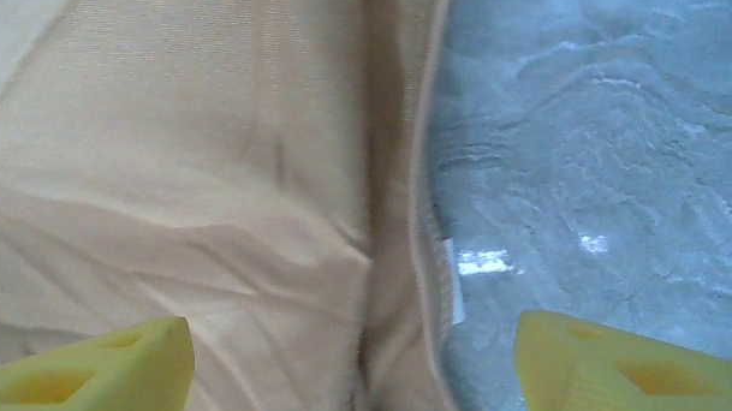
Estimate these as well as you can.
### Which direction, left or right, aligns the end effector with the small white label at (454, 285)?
right

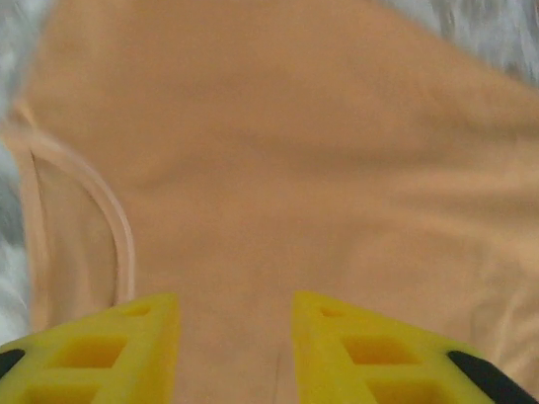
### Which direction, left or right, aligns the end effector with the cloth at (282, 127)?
right

